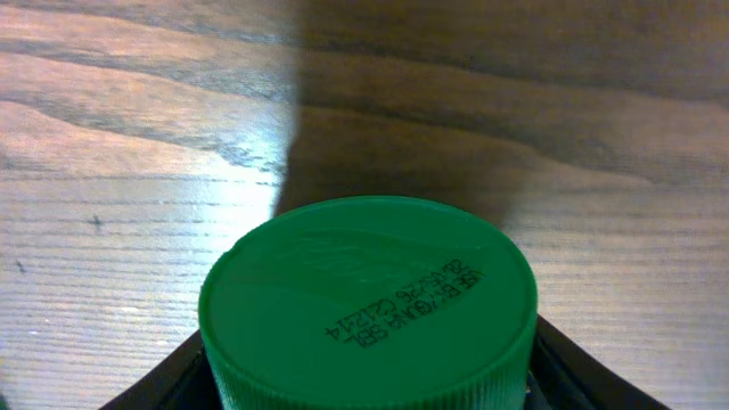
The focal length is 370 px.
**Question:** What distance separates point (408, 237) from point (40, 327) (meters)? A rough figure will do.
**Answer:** ~0.15 m

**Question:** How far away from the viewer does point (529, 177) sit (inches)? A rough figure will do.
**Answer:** ~4 in

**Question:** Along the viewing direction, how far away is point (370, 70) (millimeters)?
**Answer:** ~91 mm

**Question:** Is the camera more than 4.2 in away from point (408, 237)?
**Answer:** Nope

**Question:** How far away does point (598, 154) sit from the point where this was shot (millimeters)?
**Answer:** ~97 mm

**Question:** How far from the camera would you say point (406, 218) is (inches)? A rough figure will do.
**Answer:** ~3 in

